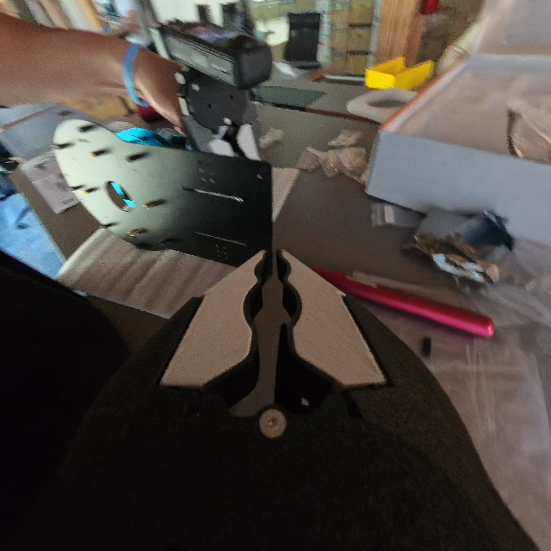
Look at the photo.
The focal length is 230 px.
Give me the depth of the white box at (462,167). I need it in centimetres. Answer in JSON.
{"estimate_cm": 24.1}
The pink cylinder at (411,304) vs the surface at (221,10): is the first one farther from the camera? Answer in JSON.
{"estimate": false}
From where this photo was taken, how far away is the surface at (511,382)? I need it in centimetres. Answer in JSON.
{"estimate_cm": 18.2}
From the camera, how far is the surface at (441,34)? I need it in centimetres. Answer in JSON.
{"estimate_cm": 272.8}
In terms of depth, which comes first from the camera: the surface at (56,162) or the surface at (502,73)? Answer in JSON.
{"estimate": "surface at (502,73)"}
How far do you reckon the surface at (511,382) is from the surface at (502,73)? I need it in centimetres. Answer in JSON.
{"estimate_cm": 46.1}
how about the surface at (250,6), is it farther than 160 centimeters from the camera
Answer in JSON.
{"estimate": true}
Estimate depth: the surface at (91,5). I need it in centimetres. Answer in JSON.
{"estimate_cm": 445.9}
